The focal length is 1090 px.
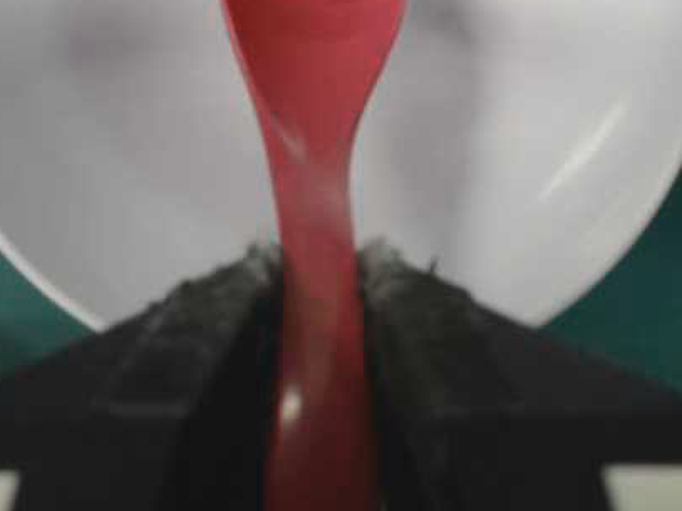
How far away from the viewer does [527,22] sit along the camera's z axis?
25.2cm

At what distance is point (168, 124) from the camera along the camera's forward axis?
249mm

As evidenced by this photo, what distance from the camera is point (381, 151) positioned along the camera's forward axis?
256mm

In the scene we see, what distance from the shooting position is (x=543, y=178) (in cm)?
23.4

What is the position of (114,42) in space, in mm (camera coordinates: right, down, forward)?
(-52, -49, 247)

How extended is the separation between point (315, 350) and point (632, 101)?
0.102 m

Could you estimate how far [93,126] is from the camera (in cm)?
23.6

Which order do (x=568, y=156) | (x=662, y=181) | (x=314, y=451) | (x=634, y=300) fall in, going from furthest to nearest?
(x=634, y=300), (x=568, y=156), (x=662, y=181), (x=314, y=451)

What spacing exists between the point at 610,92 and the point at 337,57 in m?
0.077

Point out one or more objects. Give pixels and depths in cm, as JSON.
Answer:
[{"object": "pink spoon", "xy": [312, 84], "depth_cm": 17.4}]

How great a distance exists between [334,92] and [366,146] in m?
0.082

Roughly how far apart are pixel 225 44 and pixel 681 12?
4.09 inches

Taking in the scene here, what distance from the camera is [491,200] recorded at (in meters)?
0.241

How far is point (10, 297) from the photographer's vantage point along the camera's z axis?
0.257 meters

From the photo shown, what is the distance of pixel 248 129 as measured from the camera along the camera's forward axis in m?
0.254

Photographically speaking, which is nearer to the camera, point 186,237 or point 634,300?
point 186,237

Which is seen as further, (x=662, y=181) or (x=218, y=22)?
(x=218, y=22)

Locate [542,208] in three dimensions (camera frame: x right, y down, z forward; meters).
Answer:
(0.042, -0.010, 0.228)
